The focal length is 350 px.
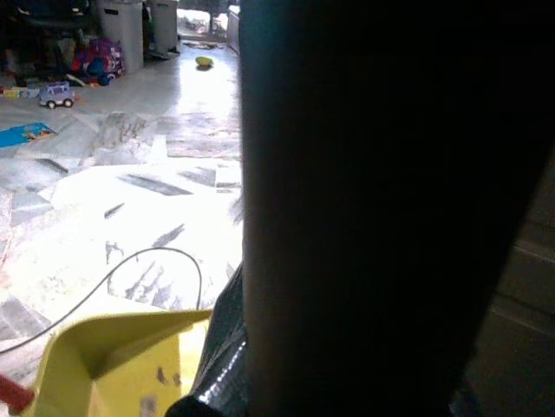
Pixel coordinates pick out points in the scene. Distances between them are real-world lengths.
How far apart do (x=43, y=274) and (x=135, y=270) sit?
26.9cm

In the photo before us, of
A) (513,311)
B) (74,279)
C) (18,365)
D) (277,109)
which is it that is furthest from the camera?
(74,279)

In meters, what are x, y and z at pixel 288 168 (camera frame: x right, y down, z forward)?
(0.002, -0.007, 0.061)

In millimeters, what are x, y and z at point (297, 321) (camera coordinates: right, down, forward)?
(4, 23, 71)

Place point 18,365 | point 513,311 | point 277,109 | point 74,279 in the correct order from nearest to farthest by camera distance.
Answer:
point 277,109 → point 513,311 → point 18,365 → point 74,279

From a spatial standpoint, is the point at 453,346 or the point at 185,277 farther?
the point at 185,277

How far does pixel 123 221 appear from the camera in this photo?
132.8 cm

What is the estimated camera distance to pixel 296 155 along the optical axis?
59 mm

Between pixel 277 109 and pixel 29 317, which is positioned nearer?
pixel 277 109

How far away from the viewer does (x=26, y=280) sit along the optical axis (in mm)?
1063

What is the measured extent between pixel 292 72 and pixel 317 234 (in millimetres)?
27

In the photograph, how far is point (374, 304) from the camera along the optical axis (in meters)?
0.066

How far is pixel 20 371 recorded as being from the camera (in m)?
0.853

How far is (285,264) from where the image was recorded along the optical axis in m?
0.068

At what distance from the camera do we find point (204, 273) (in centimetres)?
115.6

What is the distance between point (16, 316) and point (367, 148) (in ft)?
3.936

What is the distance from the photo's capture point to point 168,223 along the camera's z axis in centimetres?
133.9

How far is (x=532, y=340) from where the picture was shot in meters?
0.504

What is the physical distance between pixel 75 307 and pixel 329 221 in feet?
3.745

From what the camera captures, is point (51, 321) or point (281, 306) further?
point (51, 321)

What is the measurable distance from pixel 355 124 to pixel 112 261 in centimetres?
124.5

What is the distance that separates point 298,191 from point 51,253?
133.7 centimetres

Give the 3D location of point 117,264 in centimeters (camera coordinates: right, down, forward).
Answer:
(-51.8, 18.9, 114.7)
